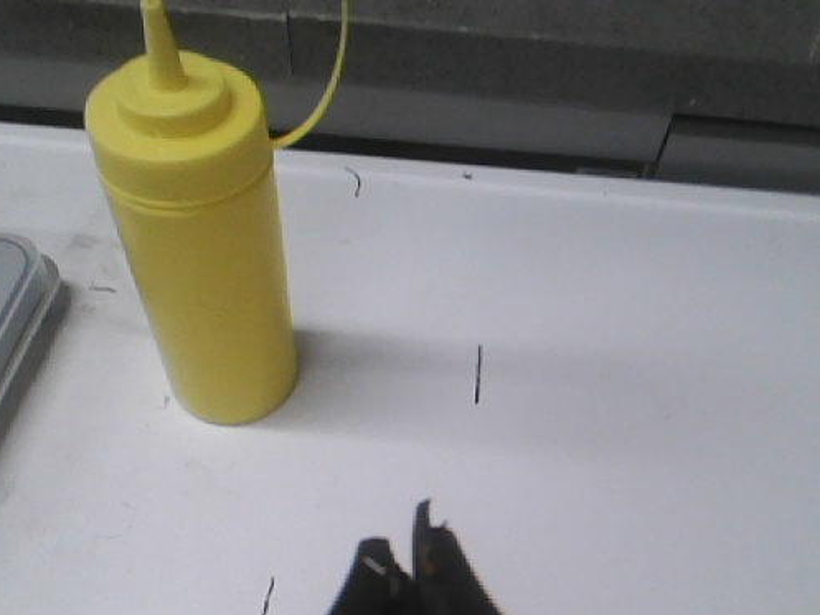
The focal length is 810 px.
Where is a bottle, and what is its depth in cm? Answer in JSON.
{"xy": [177, 124], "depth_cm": 26.5}
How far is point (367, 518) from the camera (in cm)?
36.7
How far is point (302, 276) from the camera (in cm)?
45.4
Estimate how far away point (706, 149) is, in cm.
49.7
